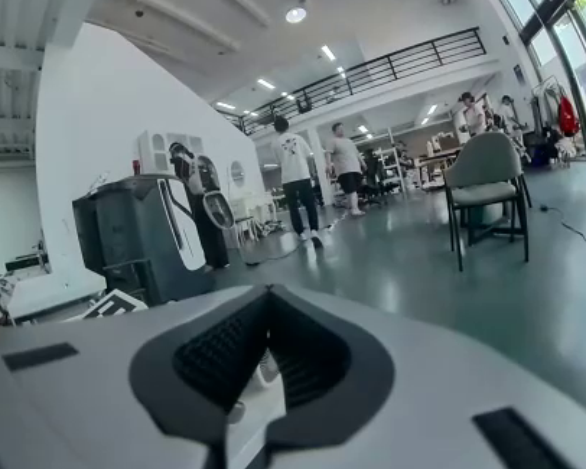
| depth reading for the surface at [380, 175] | 4.07 meters |
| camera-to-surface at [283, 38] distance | 5.02 meters |
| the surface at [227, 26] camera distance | 4.43 meters |
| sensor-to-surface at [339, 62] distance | 6.43 meters |
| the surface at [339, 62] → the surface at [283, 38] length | 2.54 meters |
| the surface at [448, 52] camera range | 3.57 meters |
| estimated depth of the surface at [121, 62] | 1.91 meters |
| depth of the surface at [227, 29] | 4.53 meters |
